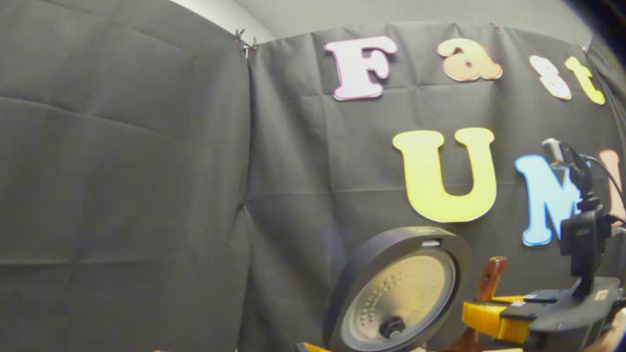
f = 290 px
<question>Depth of pixel <438, 69> minus depth of pixel <189, 279>?</question>
<answer>by 0.295 m</answer>
<question>Depth of pixel <283, 114> minus depth of pixel <52, 24>?</question>
<answer>by 0.735 m</answer>
<question>What's the range from the camera to the rice cooker at <397, 305>?</question>
<answer>That's 0.421 m.</answer>
<question>Pixel <463, 127> is how far from the camera?</question>
<answer>The depth is 0.913 m.</answer>
<question>From the camera, how far is pixel <438, 52>?</question>
<answer>About 1.050 m from the camera.</answer>
<question>How far into the scene is pixel <411, 30>, counting from the camera?</question>
<answer>Around 1.123 m.</answer>
